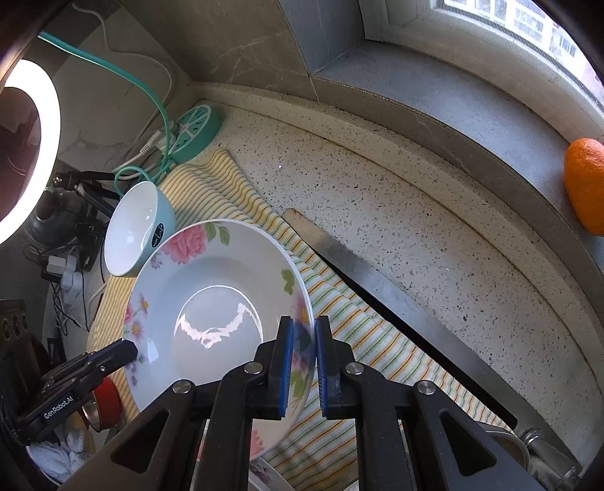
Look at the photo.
**Say which is more distant from the camera: point (337, 407) or point (317, 266).**
Point (317, 266)

**Report the depth value at point (265, 395). Answer in cm.**
6.8 cm

**Point (360, 262) is less than 40 cm from camera, true? Answer yes or no.**
Yes

**Find the distance between point (399, 74) and the camera. Answer in cm.**
15.1 cm

**How far from point (265, 395) is point (450, 250)? Answer in cm.**
20.1 cm

**What's the depth of point (450, 250) in this frame? Answer in cm.**
18.9 cm

